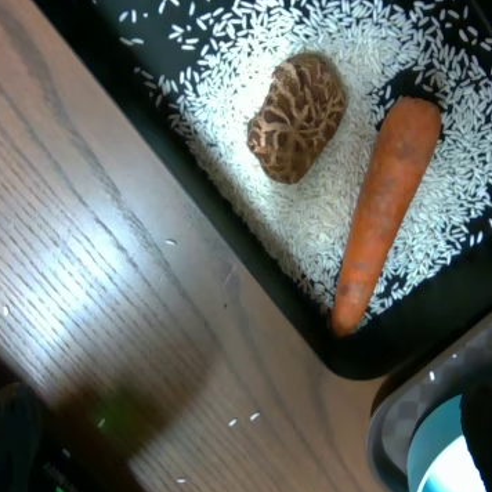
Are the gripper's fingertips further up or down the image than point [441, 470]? Up.
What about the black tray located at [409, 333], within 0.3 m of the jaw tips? Yep.
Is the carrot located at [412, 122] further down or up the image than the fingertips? Up.
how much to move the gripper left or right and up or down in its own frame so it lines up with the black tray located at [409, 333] Right: 8.8 cm and down: 8.1 cm.
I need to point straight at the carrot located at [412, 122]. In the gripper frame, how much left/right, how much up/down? Right: 7.8 cm and up: 3.1 cm.
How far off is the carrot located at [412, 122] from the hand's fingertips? 17.1 cm.
